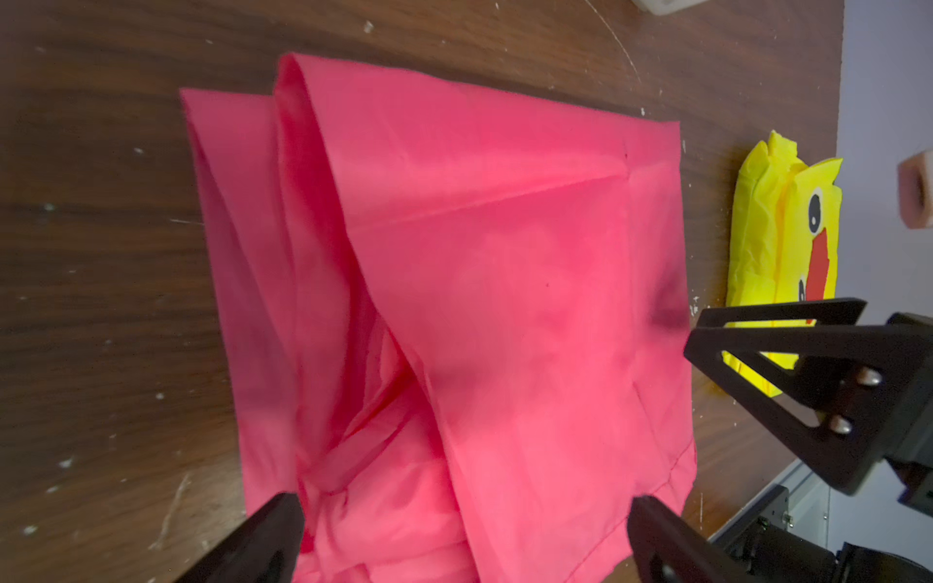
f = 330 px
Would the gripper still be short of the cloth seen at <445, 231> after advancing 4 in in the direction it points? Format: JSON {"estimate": false}
